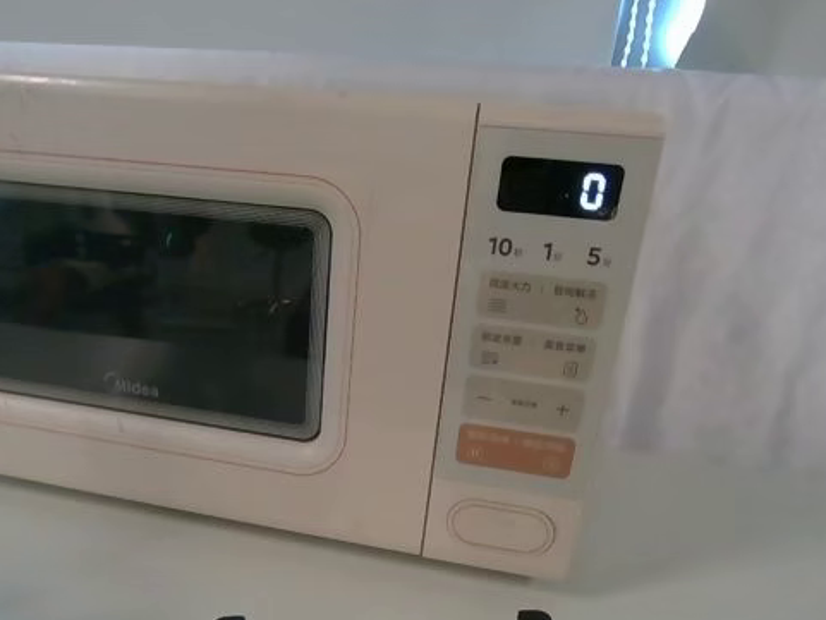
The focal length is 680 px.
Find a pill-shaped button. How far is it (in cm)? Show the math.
Location: (504, 524)
Edge pixels: (448, 520), (555, 535)
Span in pixels = sqrt((555 - 448)^2 + (535 - 520)^2) = 108 px
Physical span ≈ 5.7 cm
Distance from the camera = focal length * physical span / span in pixels = 680 * 5.7 / 108 = 35.9 cm
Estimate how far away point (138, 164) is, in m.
0.332
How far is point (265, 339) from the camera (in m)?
0.361
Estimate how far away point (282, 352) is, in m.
0.361
